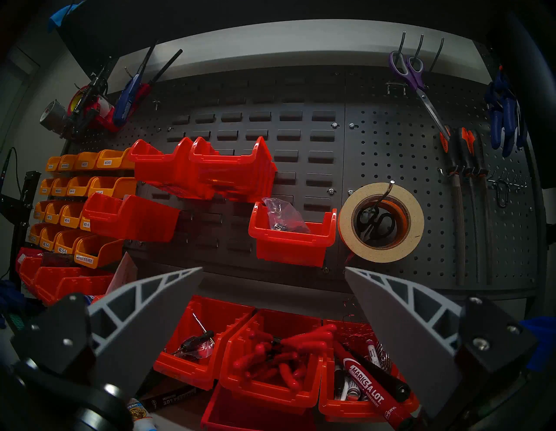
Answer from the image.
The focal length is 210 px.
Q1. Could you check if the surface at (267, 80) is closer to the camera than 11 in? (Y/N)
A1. N

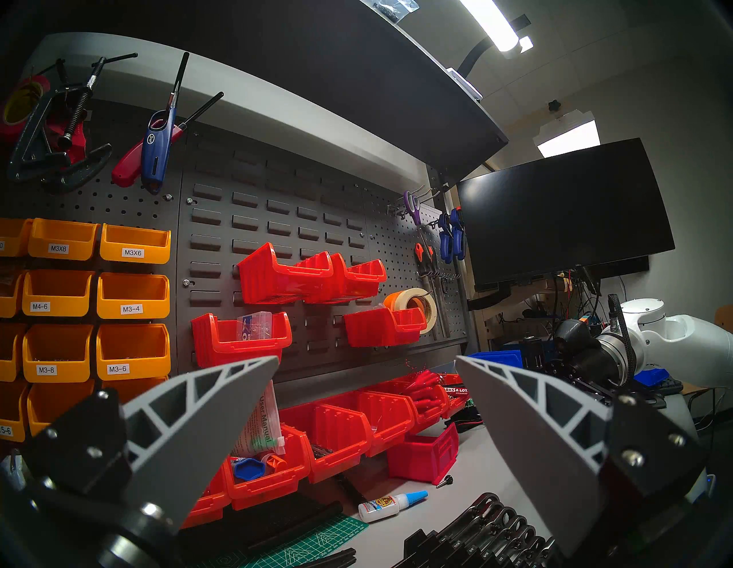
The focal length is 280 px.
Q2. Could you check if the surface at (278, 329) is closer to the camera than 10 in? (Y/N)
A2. N

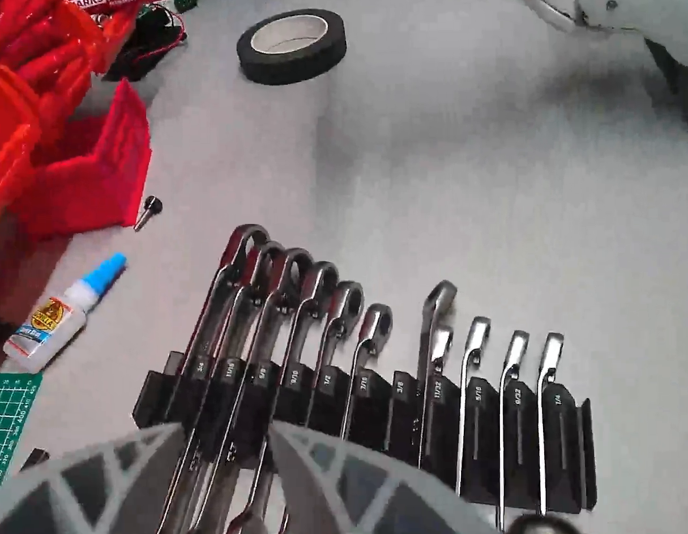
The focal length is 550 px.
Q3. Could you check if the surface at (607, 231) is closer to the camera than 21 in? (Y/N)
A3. Y

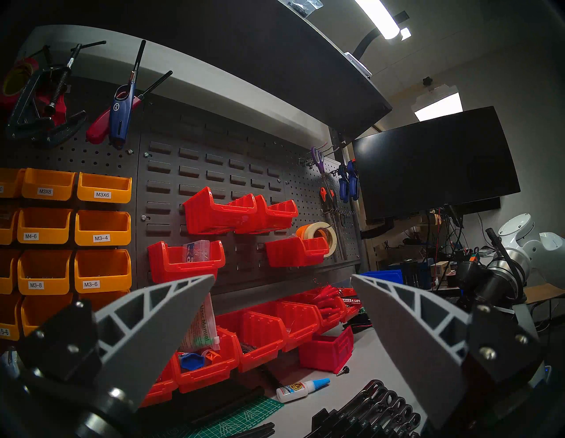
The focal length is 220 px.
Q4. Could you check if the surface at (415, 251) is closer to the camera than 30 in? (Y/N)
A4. N

